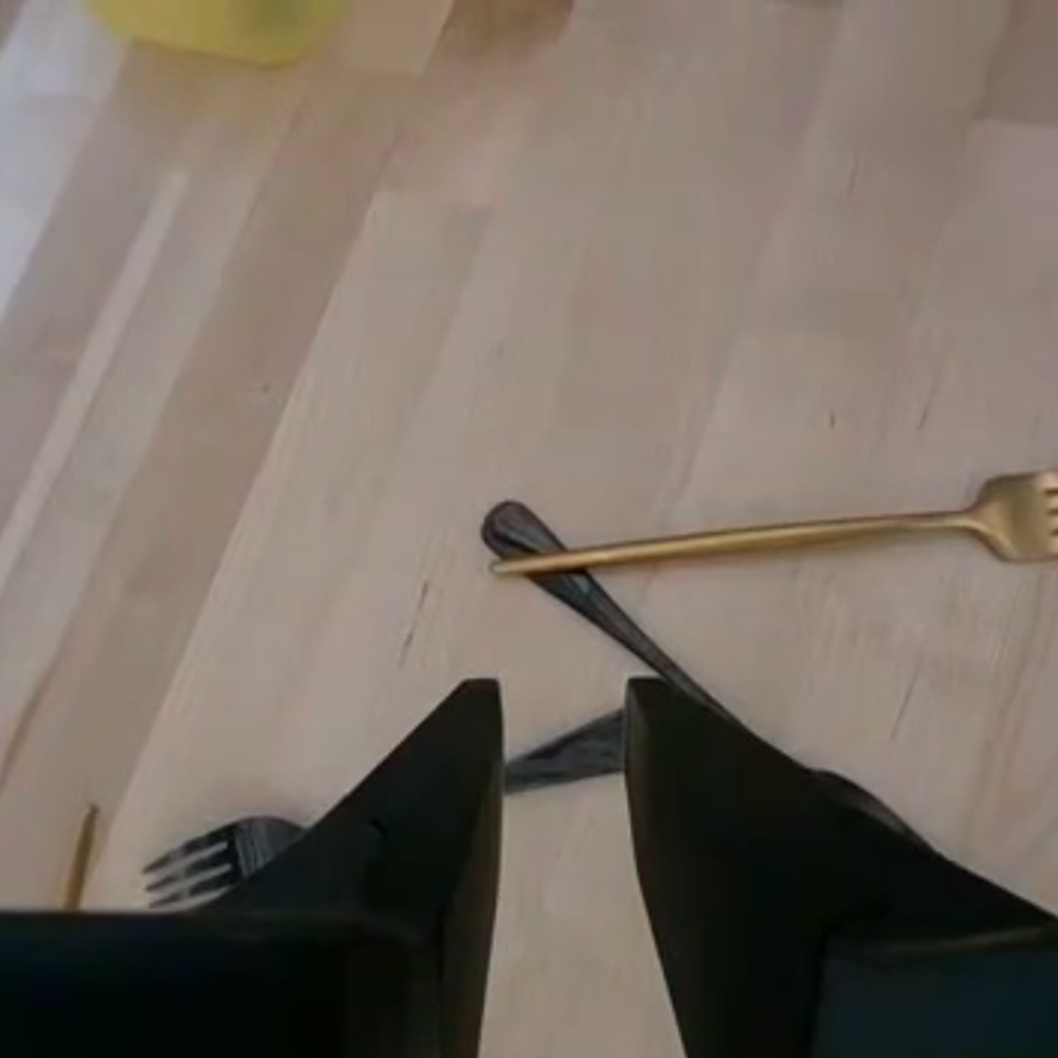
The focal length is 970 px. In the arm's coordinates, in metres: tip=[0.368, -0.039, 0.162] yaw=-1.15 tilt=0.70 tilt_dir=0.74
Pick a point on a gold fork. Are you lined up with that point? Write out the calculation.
Gold fork: pixel (1047, 512)
Spot straight below the gripper: (668, 804)
Error right in the image ≈ 0.106 m
Error up in the image ≈ 0.073 m
Image right, in the arm's axes = (cos(yaw), sin(yaw)) = (cos(-1.15), sin(-1.15)) = (0.408, -0.913)
Image up, in the arm's axes = (-sin(yaw), cos(yaw)) = (0.913, 0.408)
Move = error right · image right + error up · image up = 0.106 · (0.408, -0.913) + 0.073 · (0.913, 0.408) = (0.110, -0.067) m
Target = tip + move = (0.368, -0.039) + (0.110, -0.067) = (0.478, -0.106) m
Distance to move = √(0.110² + (-0.067)²) = 0.129 m
Lined up (within 0.02 m)? 0.129 ≥ 0.02, so no
